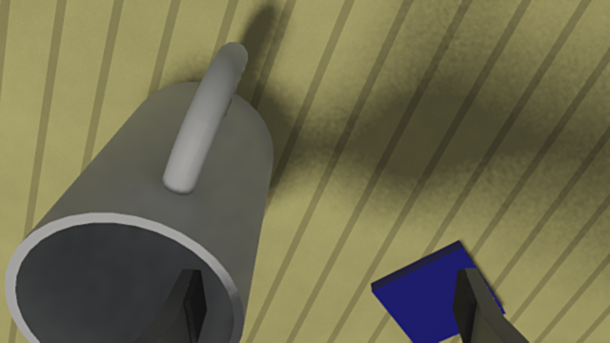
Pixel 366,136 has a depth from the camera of 239 mm.
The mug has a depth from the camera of 146 mm.
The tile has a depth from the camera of 274 mm.
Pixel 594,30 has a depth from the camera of 212 mm.
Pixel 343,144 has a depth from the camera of 241 mm.
